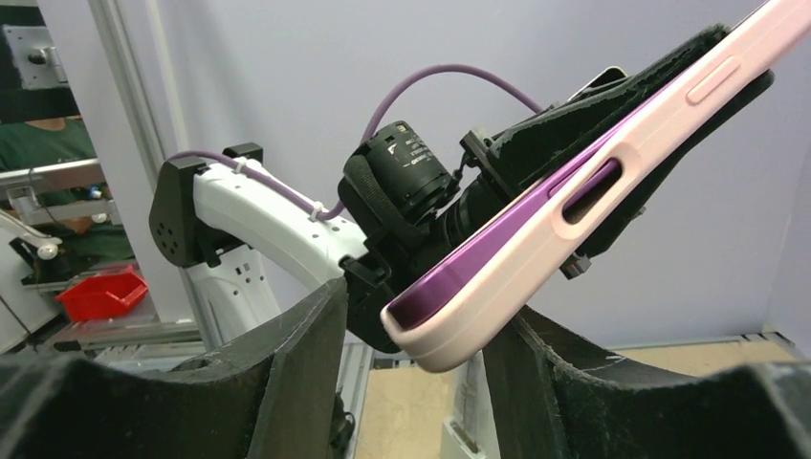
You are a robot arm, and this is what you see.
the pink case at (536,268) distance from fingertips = 69 mm
